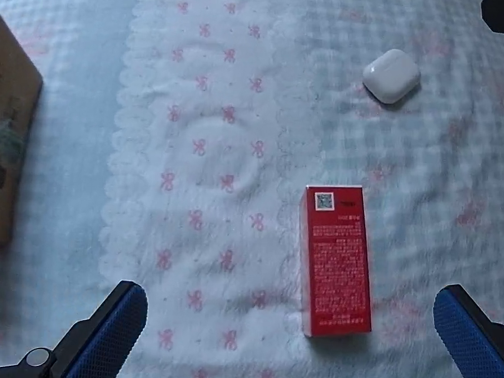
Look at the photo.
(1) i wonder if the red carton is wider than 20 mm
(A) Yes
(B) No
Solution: A
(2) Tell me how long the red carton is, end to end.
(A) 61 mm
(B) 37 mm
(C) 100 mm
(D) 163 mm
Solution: C
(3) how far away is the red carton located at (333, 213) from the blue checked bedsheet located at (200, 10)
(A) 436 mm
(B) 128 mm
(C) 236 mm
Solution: C
